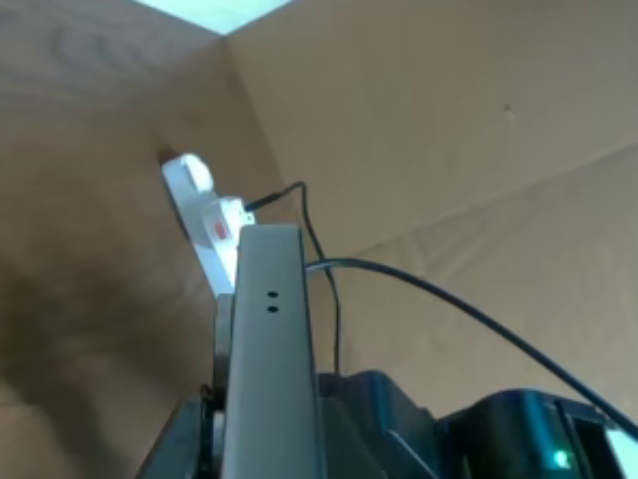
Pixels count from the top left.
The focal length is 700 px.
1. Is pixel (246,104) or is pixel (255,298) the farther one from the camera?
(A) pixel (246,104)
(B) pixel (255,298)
A
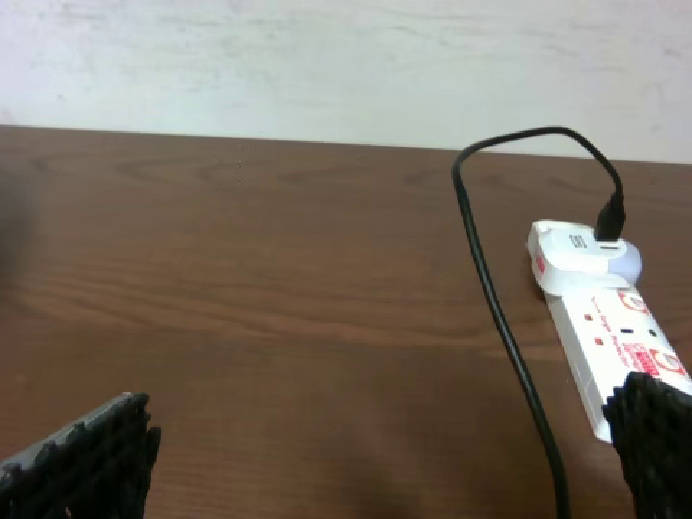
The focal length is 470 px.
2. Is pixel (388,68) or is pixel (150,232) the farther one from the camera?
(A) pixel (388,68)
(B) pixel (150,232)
A
